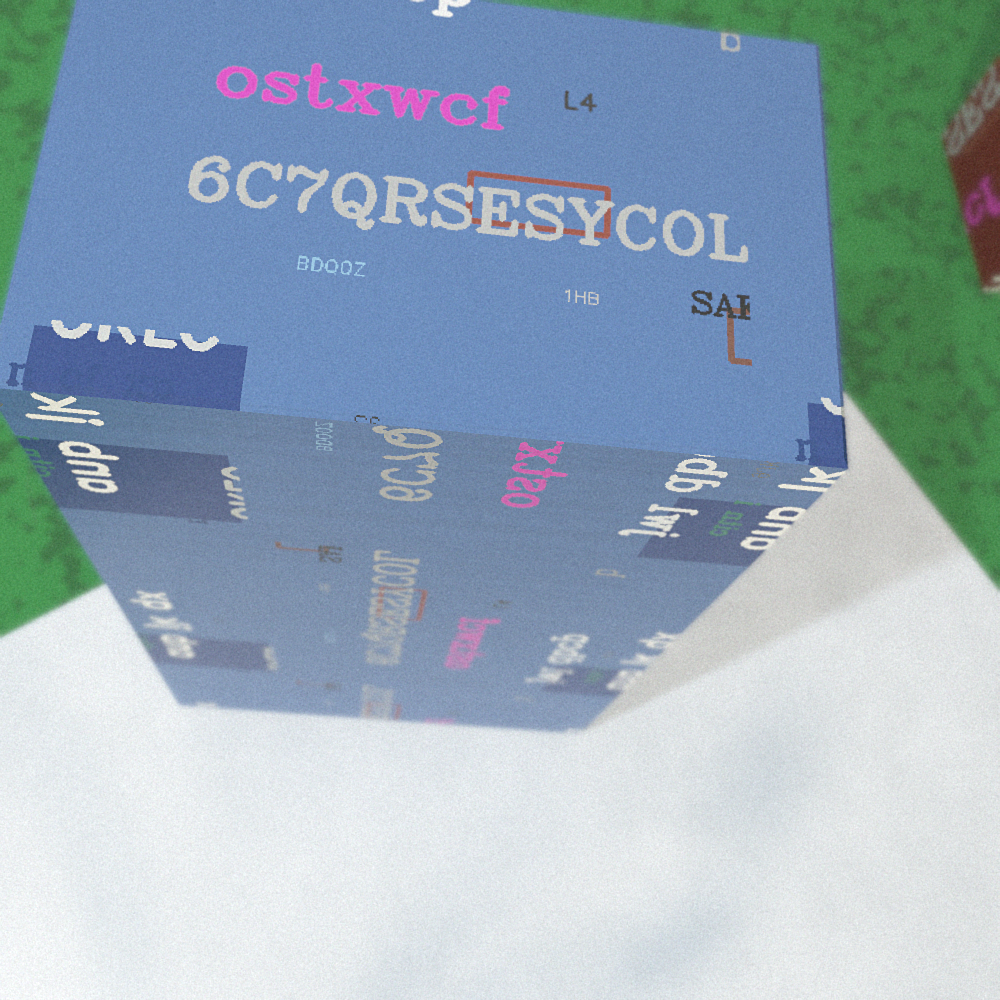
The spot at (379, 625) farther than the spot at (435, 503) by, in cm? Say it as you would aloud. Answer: five centimetres
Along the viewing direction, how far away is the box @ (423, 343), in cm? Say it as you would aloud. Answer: thirteen centimetres
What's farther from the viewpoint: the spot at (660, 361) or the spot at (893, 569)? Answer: the spot at (893, 569)
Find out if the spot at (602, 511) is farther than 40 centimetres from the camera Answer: nope
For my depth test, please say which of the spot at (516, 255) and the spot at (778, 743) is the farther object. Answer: the spot at (778, 743)
